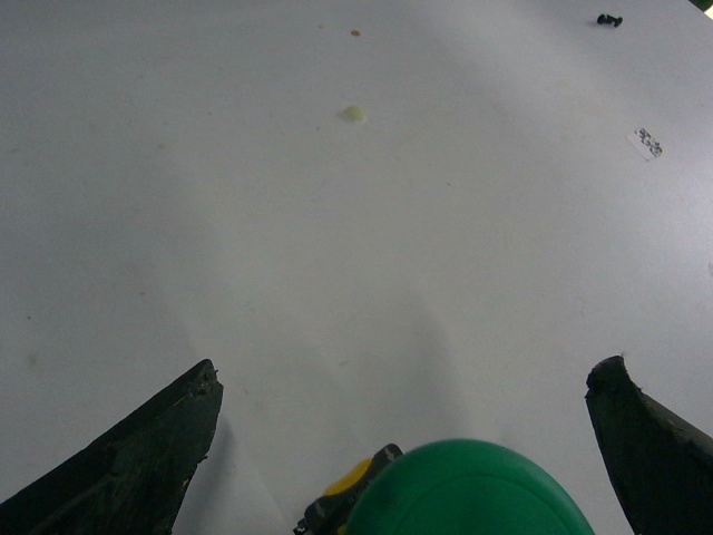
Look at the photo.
true distance the spot at pixel (632, 140) to the green button near (468, 490) - 231 mm
the green button near (468, 490) camera depth - 69 mm
the spot at pixel (322, 221) depth value - 168 mm
the spot at pixel (50, 120) distance to camera - 167 mm
line length the spot at pixel (608, 446) to the spot at pixel (456, 497) - 43 mm
camera proximity the spot at pixel (456, 497) vs the spot at pixel (632, 140) - The spot at pixel (456, 497)
camera depth of the spot at pixel (619, 444) - 87 mm
the spot at pixel (608, 446)-the spot at pixel (138, 136) closer to camera - The spot at pixel (608, 446)
